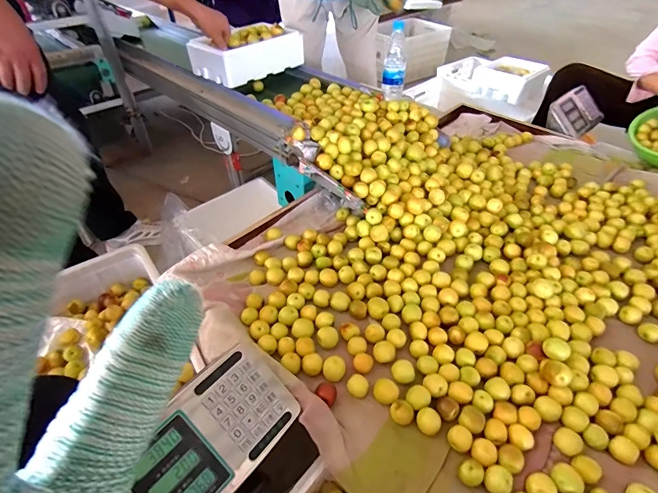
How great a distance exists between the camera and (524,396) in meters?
0.605

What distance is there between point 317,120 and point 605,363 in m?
0.828

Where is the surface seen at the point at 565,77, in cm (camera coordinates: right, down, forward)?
(86.2, -61.7, 134.1)

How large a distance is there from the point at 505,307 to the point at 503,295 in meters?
0.029

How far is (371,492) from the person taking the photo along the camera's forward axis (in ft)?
1.693

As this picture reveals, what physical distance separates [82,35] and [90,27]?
0.156ft

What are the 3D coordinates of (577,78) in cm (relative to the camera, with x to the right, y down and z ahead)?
(90.7, -61.4, 134.4)

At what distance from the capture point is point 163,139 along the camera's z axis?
6.270ft

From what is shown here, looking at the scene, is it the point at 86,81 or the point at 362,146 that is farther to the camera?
the point at 86,81

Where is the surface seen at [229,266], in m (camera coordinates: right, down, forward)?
(-0.228, 0.045, 0.846)

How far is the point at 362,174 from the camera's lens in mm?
903

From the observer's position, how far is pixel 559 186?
1.037m

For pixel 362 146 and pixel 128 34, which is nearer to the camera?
pixel 362 146

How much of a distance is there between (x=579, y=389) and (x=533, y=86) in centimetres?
143.9

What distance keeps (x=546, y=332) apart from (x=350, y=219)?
491mm

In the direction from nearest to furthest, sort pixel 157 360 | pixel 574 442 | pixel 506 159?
pixel 157 360 → pixel 574 442 → pixel 506 159

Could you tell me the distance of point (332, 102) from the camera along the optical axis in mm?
1102

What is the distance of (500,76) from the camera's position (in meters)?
1.542

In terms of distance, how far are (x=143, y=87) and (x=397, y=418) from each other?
79.39 inches

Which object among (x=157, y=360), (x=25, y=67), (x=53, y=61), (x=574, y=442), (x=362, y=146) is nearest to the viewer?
(x=157, y=360)

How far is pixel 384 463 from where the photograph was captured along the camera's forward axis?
0.560 metres

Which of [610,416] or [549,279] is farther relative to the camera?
[549,279]

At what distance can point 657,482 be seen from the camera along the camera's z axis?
515 millimetres
